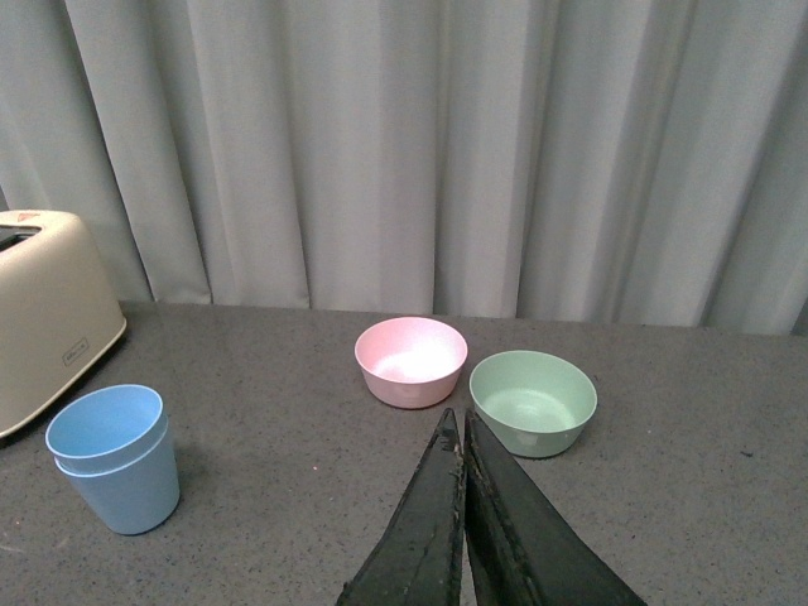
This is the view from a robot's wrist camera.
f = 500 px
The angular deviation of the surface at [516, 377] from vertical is 16 degrees.
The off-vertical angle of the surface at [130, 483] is 7 degrees.
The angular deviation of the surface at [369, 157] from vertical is 4 degrees.
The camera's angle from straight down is 60 degrees.
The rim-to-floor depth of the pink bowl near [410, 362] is 44 mm.
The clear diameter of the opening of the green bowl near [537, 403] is 114 mm.
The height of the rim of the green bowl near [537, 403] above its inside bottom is 46 mm.
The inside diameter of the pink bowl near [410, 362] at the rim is 114 mm.
